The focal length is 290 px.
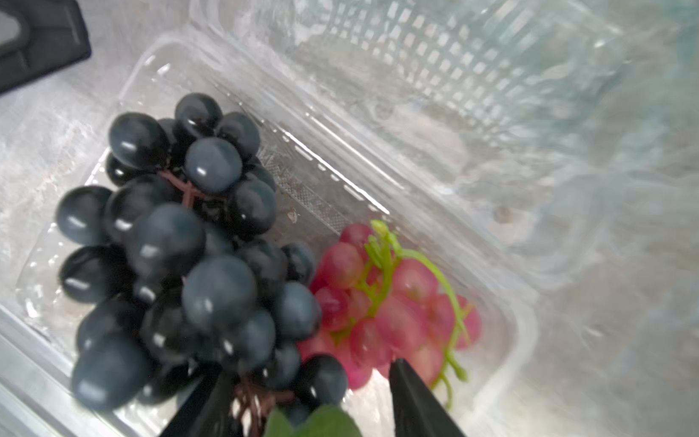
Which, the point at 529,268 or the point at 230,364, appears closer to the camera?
the point at 230,364

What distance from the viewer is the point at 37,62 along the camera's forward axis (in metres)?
0.068

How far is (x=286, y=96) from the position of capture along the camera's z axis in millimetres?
168

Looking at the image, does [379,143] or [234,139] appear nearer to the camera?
[234,139]

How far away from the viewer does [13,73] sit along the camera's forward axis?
0.213ft

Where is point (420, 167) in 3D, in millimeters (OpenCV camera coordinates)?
(39, -27, 165)

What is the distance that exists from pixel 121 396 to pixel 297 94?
0.151 metres

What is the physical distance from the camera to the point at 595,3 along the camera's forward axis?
15.5 centimetres

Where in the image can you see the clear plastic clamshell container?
[522,322]

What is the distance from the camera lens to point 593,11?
6.13 inches

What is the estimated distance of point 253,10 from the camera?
0.166 metres

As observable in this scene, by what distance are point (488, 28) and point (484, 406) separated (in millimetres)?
193

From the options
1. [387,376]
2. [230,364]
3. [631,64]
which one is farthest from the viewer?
[631,64]

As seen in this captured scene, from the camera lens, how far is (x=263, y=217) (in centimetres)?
10.1

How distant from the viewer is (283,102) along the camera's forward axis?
16.8 centimetres

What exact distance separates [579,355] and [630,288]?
41mm

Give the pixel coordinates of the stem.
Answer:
(255, 402)

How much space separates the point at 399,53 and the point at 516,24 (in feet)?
0.202

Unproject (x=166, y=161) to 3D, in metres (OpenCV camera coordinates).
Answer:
(-0.065, -0.019, 0.096)
